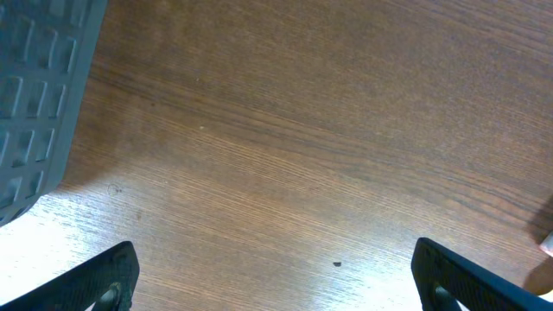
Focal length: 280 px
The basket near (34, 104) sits 9 inches from the gripper's fingertips.
